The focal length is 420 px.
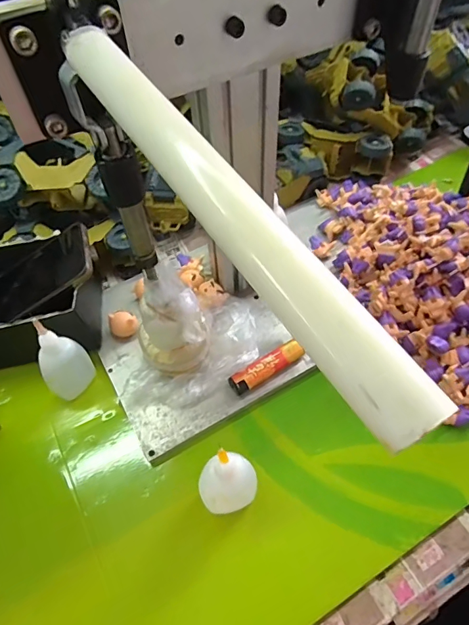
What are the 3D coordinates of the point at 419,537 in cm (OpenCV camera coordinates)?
(14.8, 18.0, 34.0)

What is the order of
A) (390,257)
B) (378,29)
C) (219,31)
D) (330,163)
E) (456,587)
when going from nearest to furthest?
(219,31), (378,29), (456,587), (390,257), (330,163)

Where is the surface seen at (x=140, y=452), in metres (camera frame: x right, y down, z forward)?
(-0.085, 0.128, 0.385)

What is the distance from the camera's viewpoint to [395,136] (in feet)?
1.86

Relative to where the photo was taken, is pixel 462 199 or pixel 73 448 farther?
pixel 462 199

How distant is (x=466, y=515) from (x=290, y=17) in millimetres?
397

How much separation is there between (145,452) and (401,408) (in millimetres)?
320

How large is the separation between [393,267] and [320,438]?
0.664ft

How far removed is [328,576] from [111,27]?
1.278 ft

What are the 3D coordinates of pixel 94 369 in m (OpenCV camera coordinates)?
(-0.140, 0.057, 0.423)

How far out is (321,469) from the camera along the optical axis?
36.8 centimetres

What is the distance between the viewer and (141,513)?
0.36 meters

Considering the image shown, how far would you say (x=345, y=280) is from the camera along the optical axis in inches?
18.27

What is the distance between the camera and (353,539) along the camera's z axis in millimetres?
339

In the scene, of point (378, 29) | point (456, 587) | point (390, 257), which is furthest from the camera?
point (390, 257)

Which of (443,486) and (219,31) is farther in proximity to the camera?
(443,486)

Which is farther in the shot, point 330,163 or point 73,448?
point 330,163

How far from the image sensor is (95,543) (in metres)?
0.34

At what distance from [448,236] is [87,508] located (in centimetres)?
45.1

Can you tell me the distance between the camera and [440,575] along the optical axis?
32.9cm

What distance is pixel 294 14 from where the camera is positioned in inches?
10.44

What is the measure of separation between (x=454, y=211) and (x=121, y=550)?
0.48 m

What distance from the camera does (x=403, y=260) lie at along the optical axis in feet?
1.50
